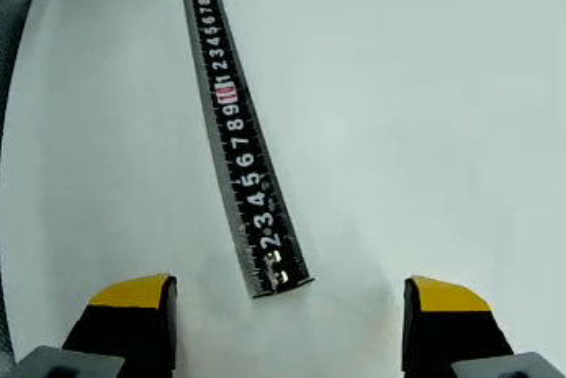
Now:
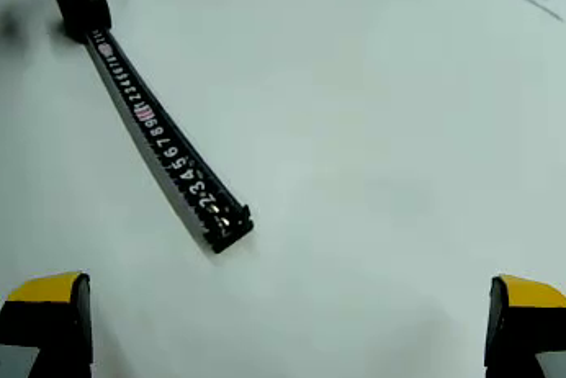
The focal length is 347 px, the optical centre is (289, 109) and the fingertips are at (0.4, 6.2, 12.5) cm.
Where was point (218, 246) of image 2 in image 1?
[265, 291]
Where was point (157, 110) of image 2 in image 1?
[243, 95]
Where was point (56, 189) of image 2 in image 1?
[108, 145]
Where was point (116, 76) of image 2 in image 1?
[205, 27]
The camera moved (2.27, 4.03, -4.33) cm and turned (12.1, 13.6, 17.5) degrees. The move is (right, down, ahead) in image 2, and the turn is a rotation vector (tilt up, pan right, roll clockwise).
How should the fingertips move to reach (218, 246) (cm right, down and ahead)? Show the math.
In image 1: (265, 291)
Lens distortion: significant, but it mostly cancels in the depth
Without the rotation = (265, 291) rotated by (-12.1, -13.6, -17.5) degrees = (250, 417)
Disparity in y = 417 − 246 = 171 px
Pixels from centre = 417 − 109 = 308 px
Depth = (focal length × move down − pixels from centre × move ahead) / disparity = (347 × 4.03 − 308 × (-4.33)) / 171 = (1398.41 − (-1333.64)) / 171 = 2732.05 / 171 = 16.0 cm
Right of the camera ≈ -3.5 cm
Down from the camera ≈ 6.8 cm
Offset = (right, down, depth) − fingertips = (-3.5, 6.8, 16.0) − (0.4, 6.2, 12.5) = (-3.9, 0.6, 3.5) cm
Would closing now pinch that exact spot? no
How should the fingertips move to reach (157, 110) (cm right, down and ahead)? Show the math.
In image 1: (243, 95)
Lens distortion: small
Without the rotation = (243, 95) rotated by (-12.1, -13.6, -17.5) degrees = (163, 199)
Disparity in y = 199 − 110 = 89 px
Pixels from centre = 199 − 109 = 90 px
Depth = (focal length × move down − pixels from centre × move ahead) / disparity = (347 × 4.03 − 90 × (-4.33)) / 89 = (1398.41 − (-389.7)) / 89 = 1788.11 / 89 = 20.1 cm
Right of the camera ≈ -8.0 cm
Down from the camera ≈ 0.0 cm
Offset = (right, down, depth) − fingertips = (-8.0, 0.0, 20.1) − (0.4, 6.2, 12.5) = (-8.4, -6.2, 7.6) cm
Would closing now pinch that exact spot? no
